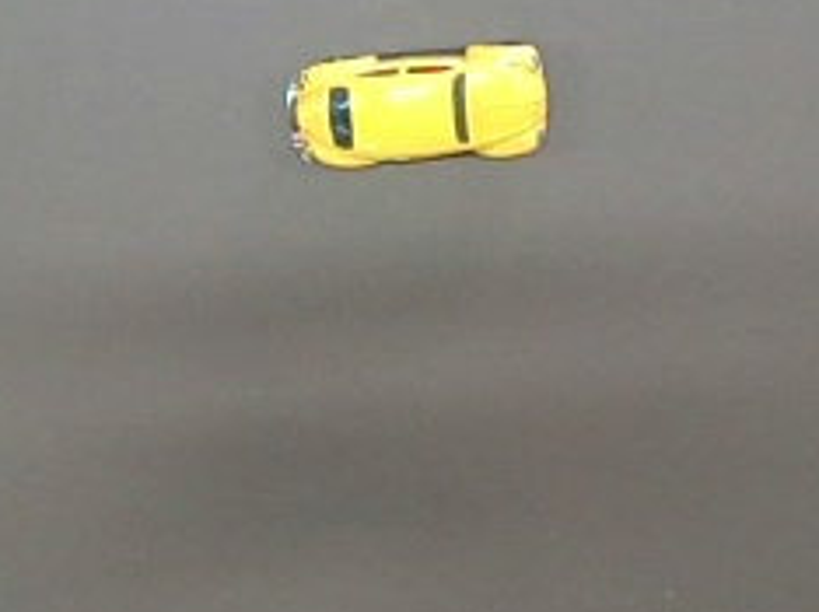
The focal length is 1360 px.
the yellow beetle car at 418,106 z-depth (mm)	559
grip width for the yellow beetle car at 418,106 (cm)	4.4
